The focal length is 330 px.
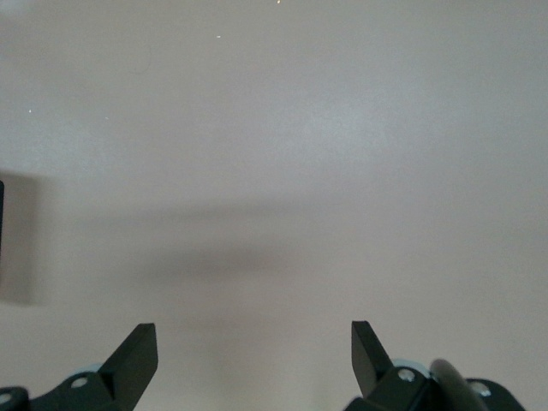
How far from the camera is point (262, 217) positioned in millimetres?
597

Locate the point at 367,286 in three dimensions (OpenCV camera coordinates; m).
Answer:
(0.168, 0.146, 0.606)

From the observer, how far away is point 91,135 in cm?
59.0

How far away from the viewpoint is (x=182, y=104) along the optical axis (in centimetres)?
57.5

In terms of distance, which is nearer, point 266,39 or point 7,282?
point 266,39

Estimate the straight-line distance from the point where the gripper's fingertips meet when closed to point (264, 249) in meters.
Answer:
0.442

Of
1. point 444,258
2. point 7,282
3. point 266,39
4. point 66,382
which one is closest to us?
point 66,382

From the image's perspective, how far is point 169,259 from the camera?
0.616 metres

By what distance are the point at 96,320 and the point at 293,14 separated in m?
0.667

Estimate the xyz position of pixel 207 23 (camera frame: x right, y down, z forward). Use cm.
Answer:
(-11.5, -30.9, 55.4)

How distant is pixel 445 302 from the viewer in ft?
1.981

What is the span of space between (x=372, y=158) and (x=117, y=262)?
1.654ft

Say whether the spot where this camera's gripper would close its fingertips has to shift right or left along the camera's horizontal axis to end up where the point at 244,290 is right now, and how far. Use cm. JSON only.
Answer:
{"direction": "left", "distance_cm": 4.8}

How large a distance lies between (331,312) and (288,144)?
1.049ft

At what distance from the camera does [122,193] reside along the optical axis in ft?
1.977

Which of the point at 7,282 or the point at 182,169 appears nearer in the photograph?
the point at 182,169

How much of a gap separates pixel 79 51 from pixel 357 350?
660 millimetres

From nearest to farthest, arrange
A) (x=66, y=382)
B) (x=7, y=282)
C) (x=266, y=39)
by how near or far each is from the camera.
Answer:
1. (x=66, y=382)
2. (x=266, y=39)
3. (x=7, y=282)

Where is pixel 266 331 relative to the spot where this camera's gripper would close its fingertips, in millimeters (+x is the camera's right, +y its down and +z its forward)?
(-7, 178, 464)

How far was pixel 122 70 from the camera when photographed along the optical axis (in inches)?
22.48

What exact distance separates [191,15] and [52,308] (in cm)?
60.5

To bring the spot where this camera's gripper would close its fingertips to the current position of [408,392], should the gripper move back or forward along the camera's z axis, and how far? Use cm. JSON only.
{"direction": "back", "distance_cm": 6.7}

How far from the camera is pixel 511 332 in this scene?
0.606m

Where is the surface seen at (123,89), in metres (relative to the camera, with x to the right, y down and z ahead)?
(-0.267, -0.205, 0.576)

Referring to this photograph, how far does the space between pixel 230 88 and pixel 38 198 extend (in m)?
0.411

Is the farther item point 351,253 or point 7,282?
point 7,282

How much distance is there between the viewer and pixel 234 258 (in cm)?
61.1
